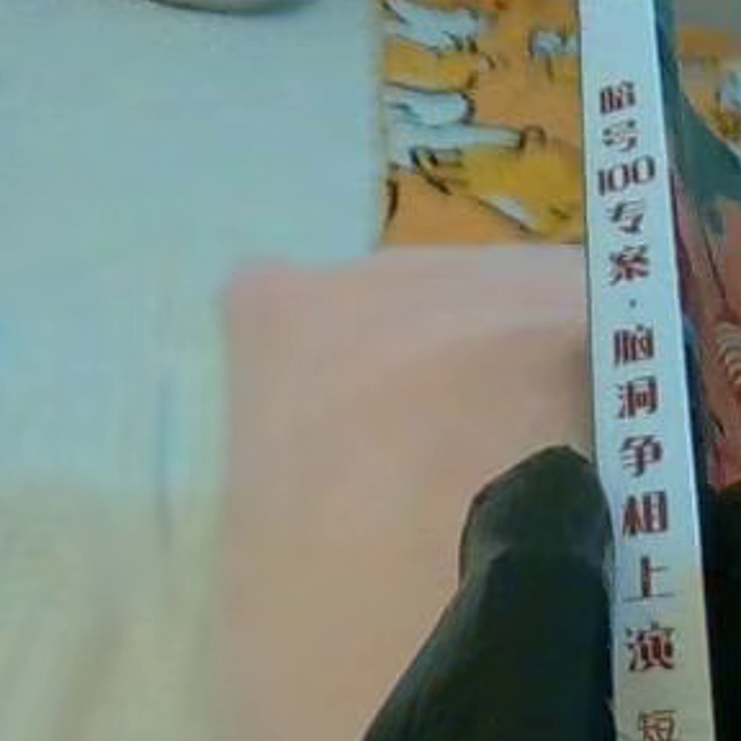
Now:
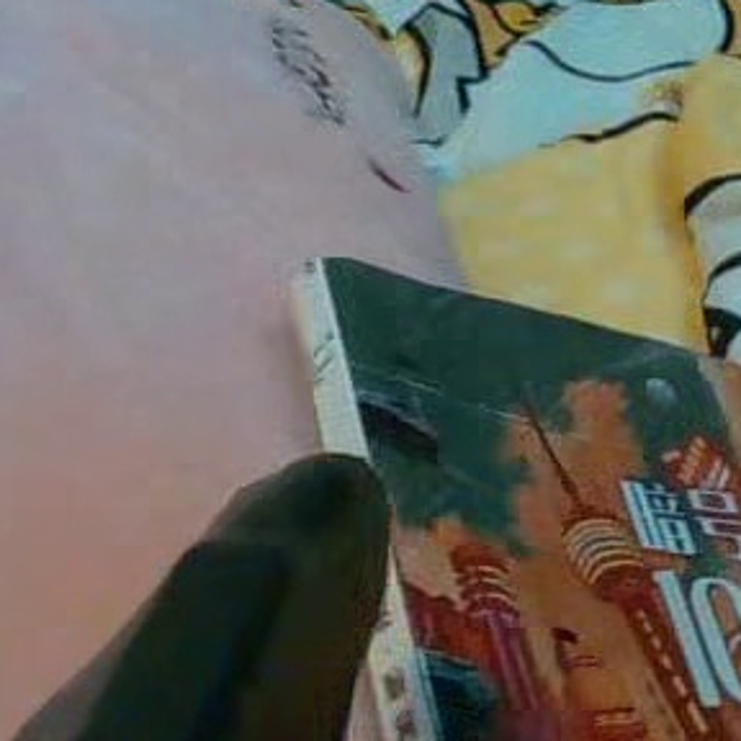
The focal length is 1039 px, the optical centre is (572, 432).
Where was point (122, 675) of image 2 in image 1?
on the gripper
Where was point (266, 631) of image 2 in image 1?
on the gripper
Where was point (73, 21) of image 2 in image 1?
hidden
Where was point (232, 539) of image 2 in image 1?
on the gripper
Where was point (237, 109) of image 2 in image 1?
out of view
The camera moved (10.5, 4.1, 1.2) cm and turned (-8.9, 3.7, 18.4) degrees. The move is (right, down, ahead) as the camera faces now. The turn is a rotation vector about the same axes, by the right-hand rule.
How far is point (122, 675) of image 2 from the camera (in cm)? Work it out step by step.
Match in image 1: it moves with the camera, so can't triangulate
Depth ≈ 6.5 cm
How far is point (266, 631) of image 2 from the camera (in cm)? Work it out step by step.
Match in image 1: it moves with the camera, so can't triangulate
Depth ≈ 7.0 cm
